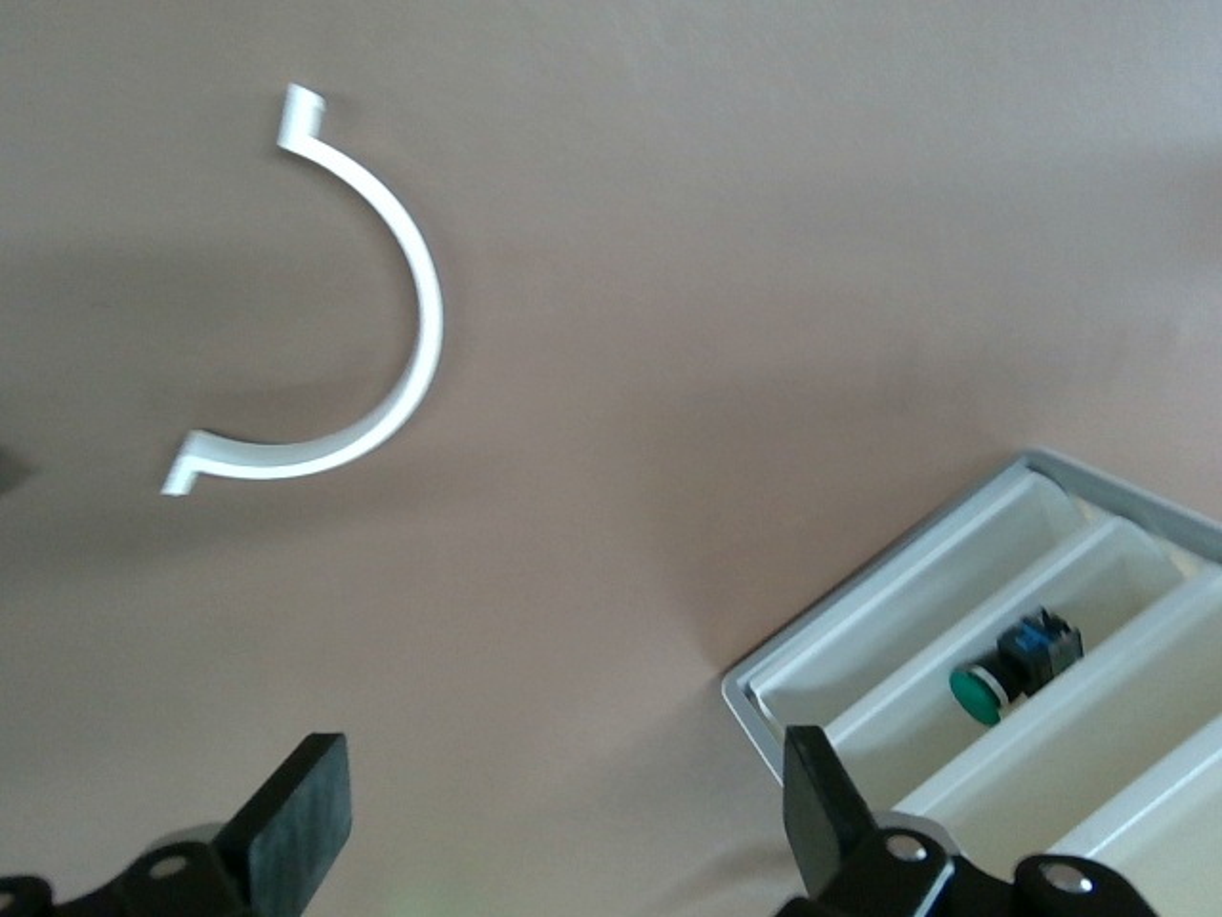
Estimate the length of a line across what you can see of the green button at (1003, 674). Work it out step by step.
Physical span ≈ 8.1 cm
Edges: (962, 707), (1067, 625)
Span in the image = √((1067 − 962)² + (707 − 625)²) = 133 px
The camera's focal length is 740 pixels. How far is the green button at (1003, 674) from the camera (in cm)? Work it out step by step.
Depth = focal length × physical span ÷ span in the image = 740 × 8.1 ÷ 133 = 45.1 cm
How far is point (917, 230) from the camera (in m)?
0.43
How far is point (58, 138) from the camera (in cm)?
29.9
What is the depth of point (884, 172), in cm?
40.9
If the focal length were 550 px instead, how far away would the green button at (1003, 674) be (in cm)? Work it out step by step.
Depth = focal length × physical span ÷ span in the image = 550 × 8.1 ÷ 133 = 33.5 cm
